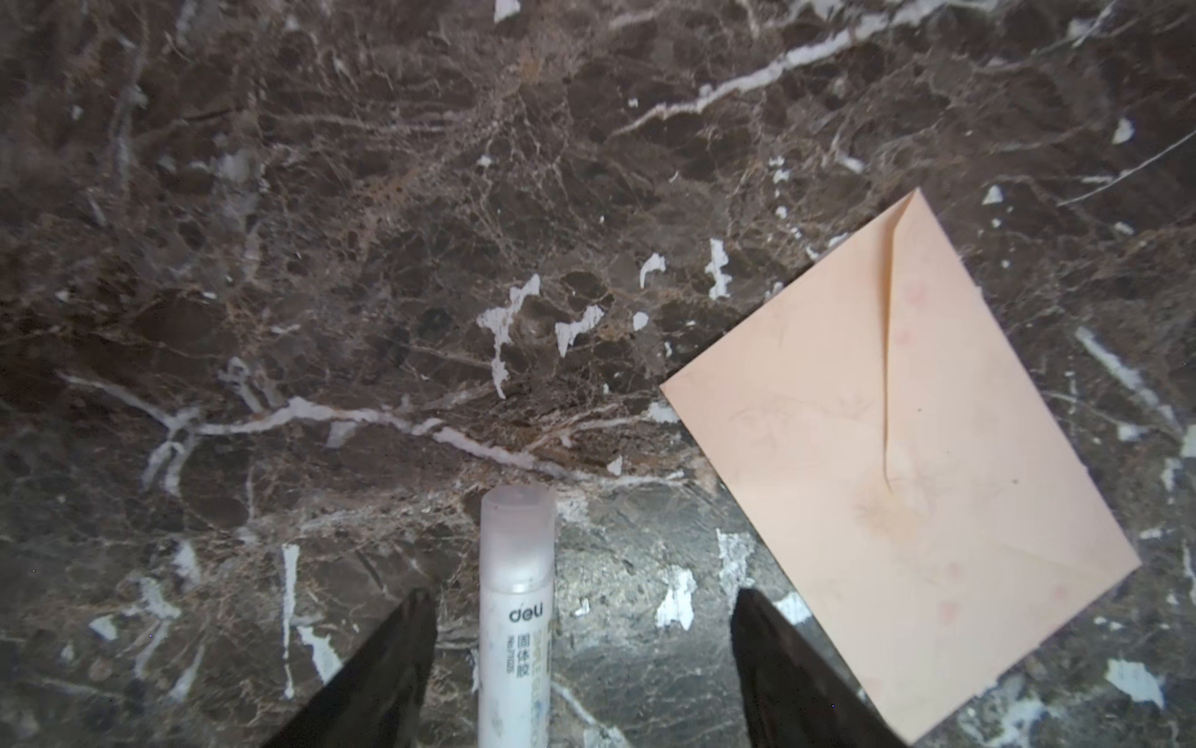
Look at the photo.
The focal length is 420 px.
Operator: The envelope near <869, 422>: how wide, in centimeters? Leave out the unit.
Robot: 11.2
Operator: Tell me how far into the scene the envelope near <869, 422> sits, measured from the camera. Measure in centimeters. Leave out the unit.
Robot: 15.4
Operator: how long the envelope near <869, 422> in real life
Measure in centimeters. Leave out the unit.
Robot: 16.0
